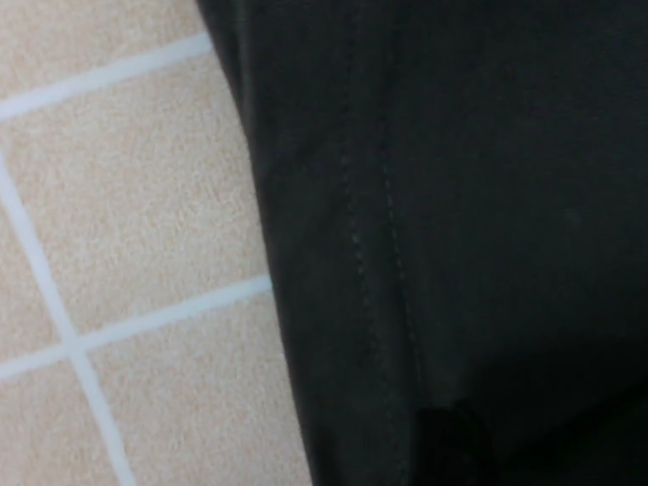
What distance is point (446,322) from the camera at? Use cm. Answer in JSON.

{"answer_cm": 12.4}

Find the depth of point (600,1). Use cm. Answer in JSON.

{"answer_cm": 11.5}

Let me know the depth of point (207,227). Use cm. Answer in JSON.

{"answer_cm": 12.6}

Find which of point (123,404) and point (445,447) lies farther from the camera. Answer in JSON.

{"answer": "point (123,404)"}

